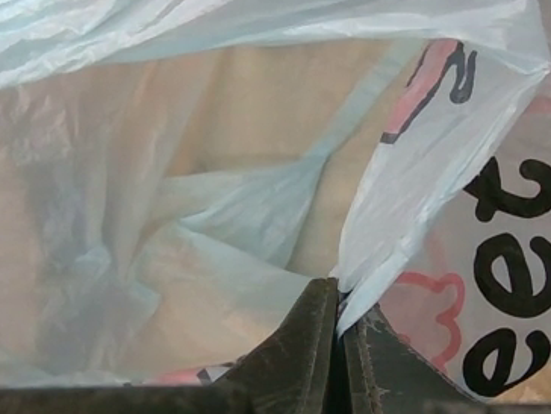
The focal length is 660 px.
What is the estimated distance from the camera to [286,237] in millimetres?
333

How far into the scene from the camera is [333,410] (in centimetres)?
7.6

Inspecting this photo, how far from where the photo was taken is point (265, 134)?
34.3 centimetres

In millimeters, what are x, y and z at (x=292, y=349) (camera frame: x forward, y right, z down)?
(98, 3, 21)

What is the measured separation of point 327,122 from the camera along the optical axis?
323 mm

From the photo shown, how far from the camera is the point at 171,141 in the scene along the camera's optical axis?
0.362 meters

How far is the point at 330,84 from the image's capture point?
31.9 centimetres

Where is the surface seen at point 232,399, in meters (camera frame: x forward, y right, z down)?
(0.037, -0.002, 0.011)

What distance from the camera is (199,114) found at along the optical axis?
1.175ft

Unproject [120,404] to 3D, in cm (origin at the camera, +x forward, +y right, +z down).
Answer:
(3.5, -0.8, 1.0)

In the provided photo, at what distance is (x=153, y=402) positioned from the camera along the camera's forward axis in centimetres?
3.4

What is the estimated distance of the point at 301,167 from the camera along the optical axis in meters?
0.331
